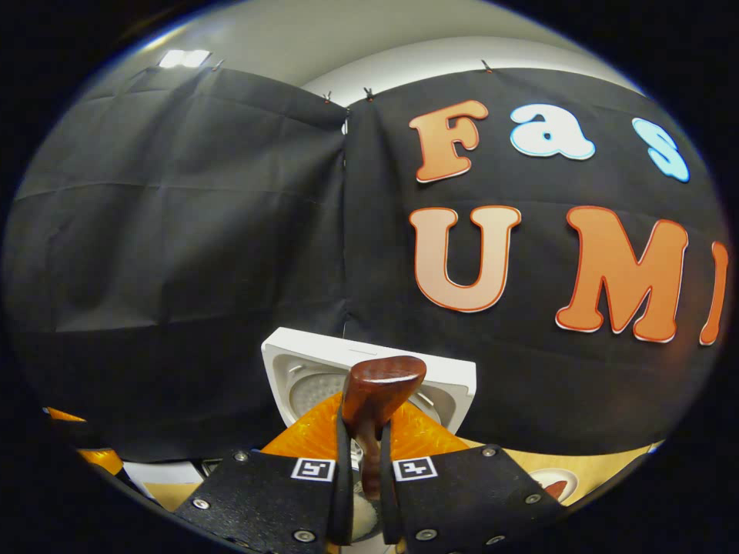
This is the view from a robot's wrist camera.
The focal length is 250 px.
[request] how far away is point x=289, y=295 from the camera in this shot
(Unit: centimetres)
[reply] I'd say 77.3 centimetres.
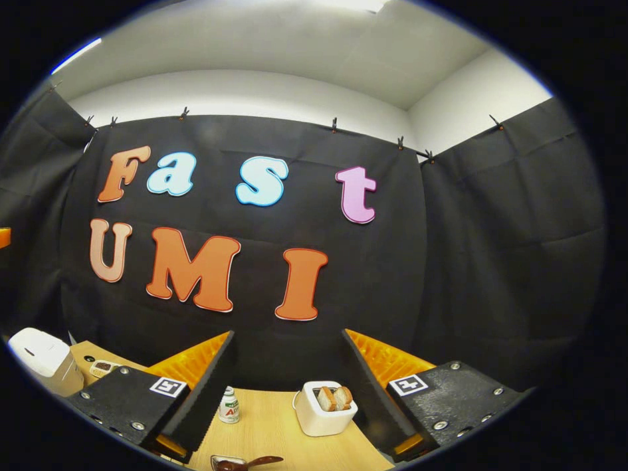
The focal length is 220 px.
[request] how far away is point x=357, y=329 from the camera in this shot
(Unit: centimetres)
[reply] I'd say 75.3 centimetres.
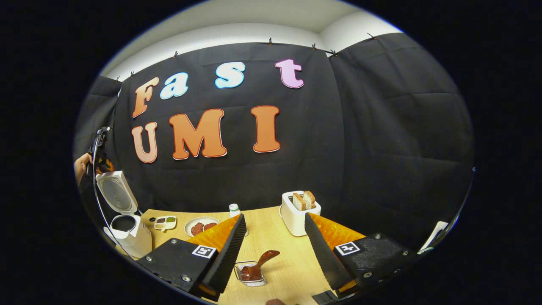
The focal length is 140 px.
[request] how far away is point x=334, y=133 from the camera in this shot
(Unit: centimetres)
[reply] I'd say 69.8 centimetres.
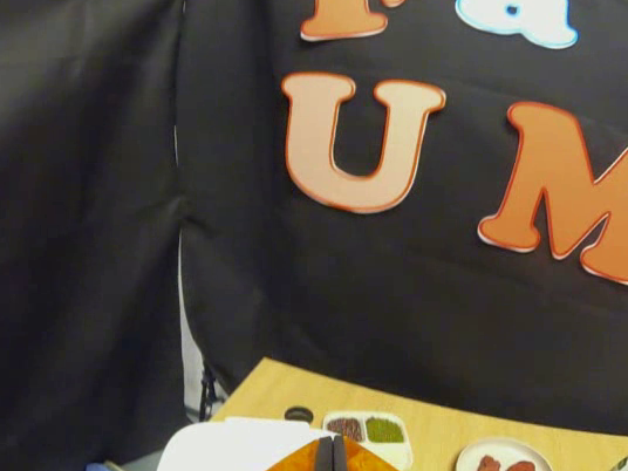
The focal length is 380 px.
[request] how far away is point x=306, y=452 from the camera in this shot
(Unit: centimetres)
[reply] I'd say 11.7 centimetres.
